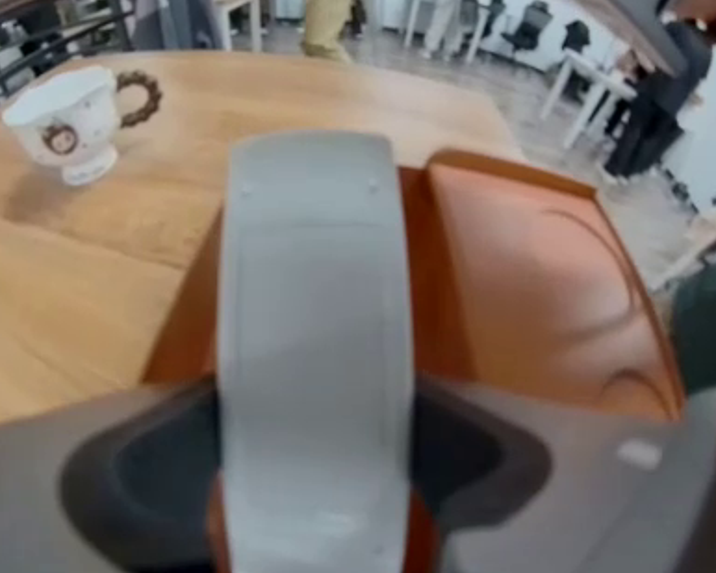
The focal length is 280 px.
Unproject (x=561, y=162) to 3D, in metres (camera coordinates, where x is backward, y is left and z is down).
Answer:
(-1.857, -1.616, -0.887)

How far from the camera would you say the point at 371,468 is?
0.08m

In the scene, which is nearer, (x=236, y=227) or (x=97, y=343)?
(x=236, y=227)

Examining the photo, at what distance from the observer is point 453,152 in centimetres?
15.3

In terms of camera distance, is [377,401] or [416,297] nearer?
[377,401]

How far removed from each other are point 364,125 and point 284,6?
4120 millimetres

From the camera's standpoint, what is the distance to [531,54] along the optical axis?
2786 mm

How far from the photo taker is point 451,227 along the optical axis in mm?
136

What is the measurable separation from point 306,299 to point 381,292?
0.02 metres

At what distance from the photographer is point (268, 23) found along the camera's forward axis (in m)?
2.49

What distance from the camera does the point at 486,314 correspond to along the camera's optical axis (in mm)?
117

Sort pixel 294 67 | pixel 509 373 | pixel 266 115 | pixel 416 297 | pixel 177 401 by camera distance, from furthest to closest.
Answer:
pixel 294 67, pixel 266 115, pixel 416 297, pixel 509 373, pixel 177 401

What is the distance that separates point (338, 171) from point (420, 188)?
0.354 ft

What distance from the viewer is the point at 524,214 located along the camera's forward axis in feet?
0.50

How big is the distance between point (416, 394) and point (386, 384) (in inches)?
0.43

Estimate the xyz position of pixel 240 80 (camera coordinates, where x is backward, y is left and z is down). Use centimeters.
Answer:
(-31.2, 16.3, -29.7)

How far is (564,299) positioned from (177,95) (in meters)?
0.46

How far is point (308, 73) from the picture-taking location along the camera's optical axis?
0.35m

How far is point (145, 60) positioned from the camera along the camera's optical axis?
0.33 m

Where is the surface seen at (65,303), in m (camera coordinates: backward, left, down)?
(-0.131, 0.196, 0.021)

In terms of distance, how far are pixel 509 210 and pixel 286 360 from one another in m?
0.14

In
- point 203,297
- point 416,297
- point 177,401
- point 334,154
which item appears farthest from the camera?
point 416,297

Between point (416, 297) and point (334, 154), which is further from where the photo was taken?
point (416, 297)
